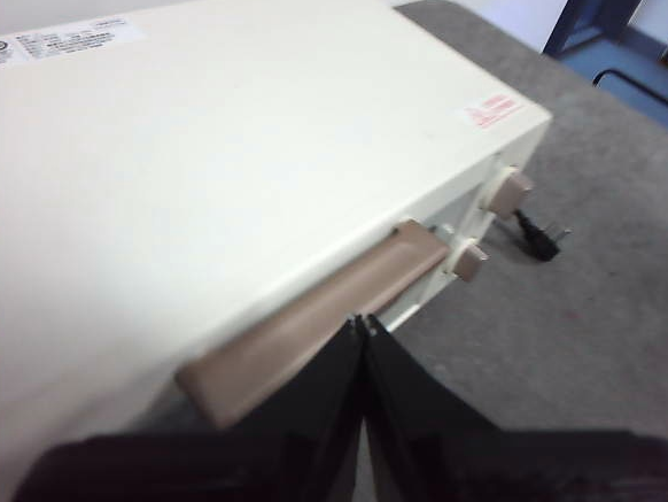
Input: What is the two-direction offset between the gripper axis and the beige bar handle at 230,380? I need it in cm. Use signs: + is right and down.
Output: (-5, 5)
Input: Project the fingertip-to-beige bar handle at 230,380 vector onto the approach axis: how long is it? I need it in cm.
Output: 6
